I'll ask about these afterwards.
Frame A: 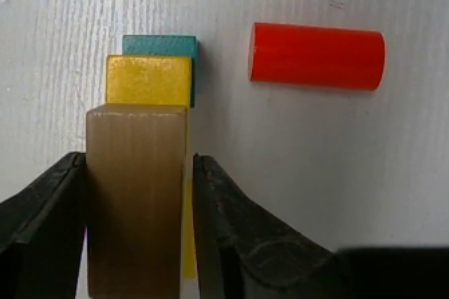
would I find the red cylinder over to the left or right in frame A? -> right
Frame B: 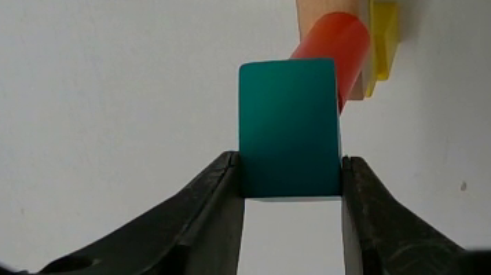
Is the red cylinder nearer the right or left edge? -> right
